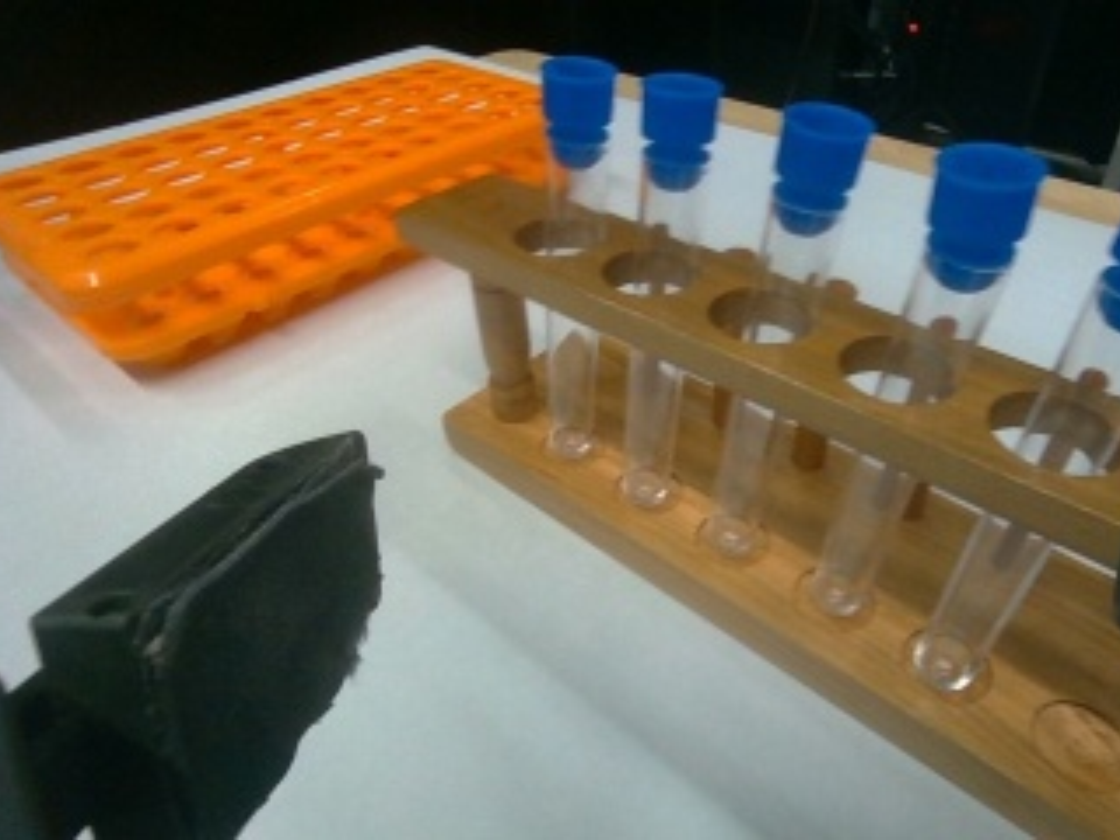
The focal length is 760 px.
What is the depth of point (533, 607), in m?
0.206
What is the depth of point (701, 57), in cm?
154.4
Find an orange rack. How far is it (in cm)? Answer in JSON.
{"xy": [197, 229], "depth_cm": 27.7}
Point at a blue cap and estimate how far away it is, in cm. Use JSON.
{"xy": [824, 131], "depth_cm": 13.7}
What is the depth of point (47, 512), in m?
0.234
